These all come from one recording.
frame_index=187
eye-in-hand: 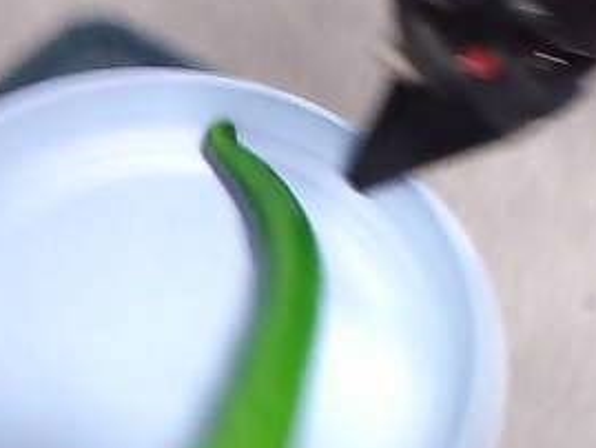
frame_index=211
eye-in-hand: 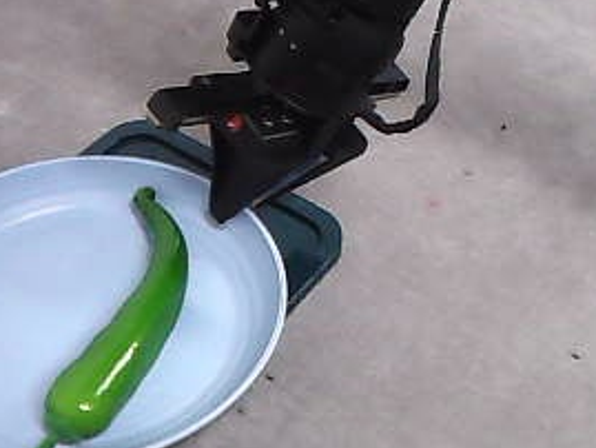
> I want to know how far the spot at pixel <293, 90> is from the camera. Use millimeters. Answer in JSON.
{"value_mm": 471}
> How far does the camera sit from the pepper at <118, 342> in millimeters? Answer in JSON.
{"value_mm": 507}
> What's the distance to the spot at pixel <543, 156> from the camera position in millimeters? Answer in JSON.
{"value_mm": 638}
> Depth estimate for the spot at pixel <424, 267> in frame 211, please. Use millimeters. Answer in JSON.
{"value_mm": 572}
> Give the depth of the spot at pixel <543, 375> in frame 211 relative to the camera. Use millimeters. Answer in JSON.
{"value_mm": 520}
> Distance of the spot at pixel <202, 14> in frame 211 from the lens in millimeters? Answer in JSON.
{"value_mm": 724}
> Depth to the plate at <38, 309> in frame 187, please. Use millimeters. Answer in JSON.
{"value_mm": 367}
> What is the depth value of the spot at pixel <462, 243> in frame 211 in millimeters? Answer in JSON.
{"value_mm": 586}
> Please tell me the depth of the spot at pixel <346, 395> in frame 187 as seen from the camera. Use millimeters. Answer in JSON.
{"value_mm": 408}
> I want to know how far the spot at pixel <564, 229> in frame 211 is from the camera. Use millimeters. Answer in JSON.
{"value_mm": 595}
